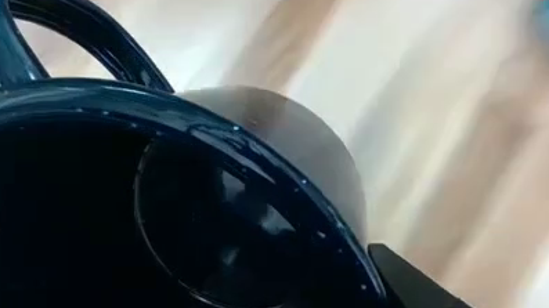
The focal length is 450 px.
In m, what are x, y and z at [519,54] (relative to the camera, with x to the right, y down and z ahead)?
(0.142, -0.058, 0.251)

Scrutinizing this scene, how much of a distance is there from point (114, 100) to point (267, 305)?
87 millimetres

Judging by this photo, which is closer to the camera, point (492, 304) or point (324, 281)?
point (324, 281)

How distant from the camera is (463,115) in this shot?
0.25 metres

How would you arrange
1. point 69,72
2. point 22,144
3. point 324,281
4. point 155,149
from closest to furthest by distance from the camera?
point 324,281
point 22,144
point 155,149
point 69,72

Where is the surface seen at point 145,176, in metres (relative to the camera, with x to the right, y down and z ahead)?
(-0.039, 0.007, 0.140)

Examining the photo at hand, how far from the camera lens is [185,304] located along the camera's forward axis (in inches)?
5.55

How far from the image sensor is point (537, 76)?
9.87 inches

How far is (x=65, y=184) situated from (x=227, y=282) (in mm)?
55

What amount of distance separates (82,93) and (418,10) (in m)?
0.21

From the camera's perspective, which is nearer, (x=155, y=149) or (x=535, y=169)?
(x=155, y=149)

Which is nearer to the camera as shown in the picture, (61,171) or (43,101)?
(43,101)

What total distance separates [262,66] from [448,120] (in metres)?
0.11

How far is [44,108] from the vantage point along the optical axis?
0.08 metres

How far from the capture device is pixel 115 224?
0.14 m

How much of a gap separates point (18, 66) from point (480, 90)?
0.23m

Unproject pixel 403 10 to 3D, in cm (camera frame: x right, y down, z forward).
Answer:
(7.1, -7.9, 24.8)

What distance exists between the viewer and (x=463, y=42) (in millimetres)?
249

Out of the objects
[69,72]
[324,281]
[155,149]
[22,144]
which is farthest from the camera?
[69,72]

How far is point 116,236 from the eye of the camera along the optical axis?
0.451 ft

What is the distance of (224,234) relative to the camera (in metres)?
0.14

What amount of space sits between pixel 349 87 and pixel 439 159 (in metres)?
0.06

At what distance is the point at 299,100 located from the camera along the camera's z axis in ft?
0.79
